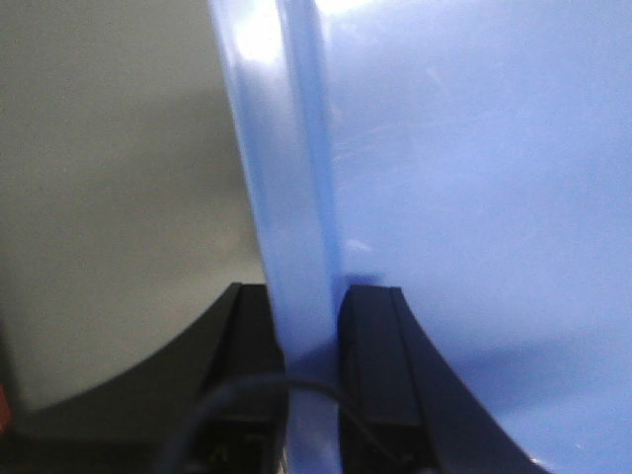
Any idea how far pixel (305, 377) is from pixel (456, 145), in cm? Estimated: 7.4 centimetres.
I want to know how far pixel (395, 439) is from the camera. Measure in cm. It's about 6.8 centimetres away.
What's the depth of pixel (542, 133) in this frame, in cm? Looks like 13.2 centimetres.
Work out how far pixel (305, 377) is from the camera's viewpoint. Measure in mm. Depth: 98 millimetres.
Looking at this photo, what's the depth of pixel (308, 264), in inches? Approximately 3.7 inches.
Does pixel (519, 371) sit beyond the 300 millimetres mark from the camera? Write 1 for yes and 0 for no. 0
